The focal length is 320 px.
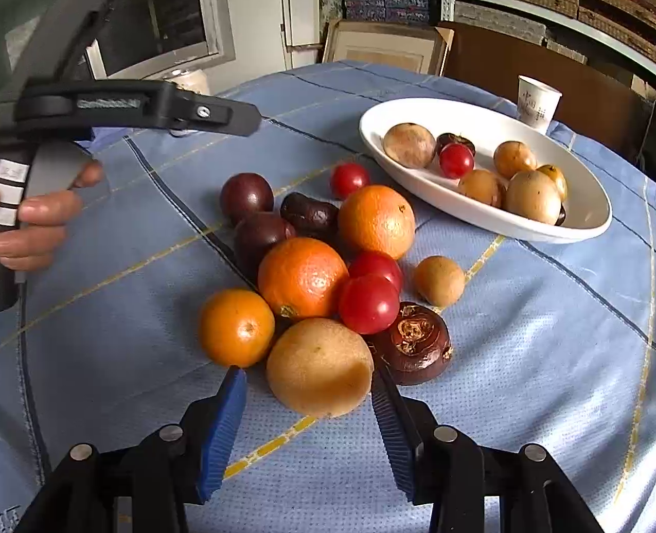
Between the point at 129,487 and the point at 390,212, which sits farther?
the point at 390,212

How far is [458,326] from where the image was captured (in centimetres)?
16.7

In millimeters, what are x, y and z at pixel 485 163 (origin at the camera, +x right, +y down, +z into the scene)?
(166, -111, 292)

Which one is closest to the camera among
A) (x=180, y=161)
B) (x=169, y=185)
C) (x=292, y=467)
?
(x=292, y=467)

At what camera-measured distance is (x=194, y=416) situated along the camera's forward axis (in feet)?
0.268

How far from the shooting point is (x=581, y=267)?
0.648 feet

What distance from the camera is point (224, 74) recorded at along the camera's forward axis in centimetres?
122.1

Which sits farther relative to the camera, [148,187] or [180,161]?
[180,161]

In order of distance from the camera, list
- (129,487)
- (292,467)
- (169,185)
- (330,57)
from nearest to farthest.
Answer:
(129,487) → (292,467) → (169,185) → (330,57)

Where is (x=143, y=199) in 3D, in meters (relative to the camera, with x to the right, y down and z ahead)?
(-0.179, -0.070, 0.269)

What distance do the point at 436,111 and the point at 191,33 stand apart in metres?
1.360

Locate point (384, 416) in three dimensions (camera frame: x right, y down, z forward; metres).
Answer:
(0.020, 0.050, 0.097)

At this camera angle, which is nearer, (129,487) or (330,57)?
(129,487)

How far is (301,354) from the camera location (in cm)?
12.6

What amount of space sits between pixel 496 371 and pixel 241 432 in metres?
0.134

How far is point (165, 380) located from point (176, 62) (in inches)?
58.58

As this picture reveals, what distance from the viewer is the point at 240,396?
0.107 m

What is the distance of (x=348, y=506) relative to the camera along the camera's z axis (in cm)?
10.3

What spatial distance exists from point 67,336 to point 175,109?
16.0cm

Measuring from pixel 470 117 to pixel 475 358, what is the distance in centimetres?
31.9

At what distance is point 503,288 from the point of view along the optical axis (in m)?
0.184

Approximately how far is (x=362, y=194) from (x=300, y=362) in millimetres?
102

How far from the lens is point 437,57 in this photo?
1072 millimetres
